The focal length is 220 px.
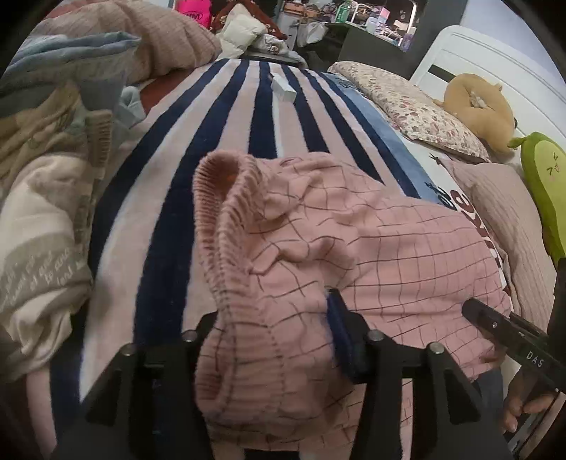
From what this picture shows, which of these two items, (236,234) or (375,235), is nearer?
(236,234)

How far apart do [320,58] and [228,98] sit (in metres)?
1.123

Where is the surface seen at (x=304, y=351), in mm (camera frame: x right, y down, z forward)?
(10, 48, 82)

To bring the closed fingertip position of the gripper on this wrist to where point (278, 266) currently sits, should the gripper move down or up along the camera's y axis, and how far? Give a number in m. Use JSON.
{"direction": "up", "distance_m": 0.021}

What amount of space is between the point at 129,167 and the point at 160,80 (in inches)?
13.23

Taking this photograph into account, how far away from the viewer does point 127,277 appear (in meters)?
0.117

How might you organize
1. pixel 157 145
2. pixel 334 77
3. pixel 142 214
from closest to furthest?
1. pixel 142 214
2. pixel 157 145
3. pixel 334 77

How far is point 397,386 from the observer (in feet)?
0.159

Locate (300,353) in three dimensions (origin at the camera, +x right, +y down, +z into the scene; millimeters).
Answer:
(8, 47, 80)

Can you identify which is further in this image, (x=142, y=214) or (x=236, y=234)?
(x=142, y=214)

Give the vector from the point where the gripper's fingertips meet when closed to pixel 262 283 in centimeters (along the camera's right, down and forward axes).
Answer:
(-0.8, -1.5, -3.7)

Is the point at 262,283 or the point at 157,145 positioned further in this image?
the point at 157,145

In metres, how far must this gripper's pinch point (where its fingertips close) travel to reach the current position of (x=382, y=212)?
0.090

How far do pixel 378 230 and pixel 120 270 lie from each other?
0.175 m

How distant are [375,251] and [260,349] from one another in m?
0.093

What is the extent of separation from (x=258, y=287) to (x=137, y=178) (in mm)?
168

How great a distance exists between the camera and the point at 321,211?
0.125 meters

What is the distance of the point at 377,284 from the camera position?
12.4 centimetres

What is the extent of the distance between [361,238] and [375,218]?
0.025 m

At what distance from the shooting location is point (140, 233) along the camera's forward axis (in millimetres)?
138

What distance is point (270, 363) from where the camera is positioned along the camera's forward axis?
0.072 metres

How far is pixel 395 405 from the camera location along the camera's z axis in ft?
0.134

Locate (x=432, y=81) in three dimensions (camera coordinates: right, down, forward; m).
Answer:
(0.690, -0.715, 0.608)

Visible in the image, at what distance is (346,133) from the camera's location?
31.1 cm

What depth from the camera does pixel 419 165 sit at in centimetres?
31.7

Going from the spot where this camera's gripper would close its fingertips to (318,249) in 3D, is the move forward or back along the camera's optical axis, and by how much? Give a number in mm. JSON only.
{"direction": "back", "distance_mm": 20}

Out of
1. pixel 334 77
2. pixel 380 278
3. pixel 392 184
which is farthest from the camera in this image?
pixel 334 77
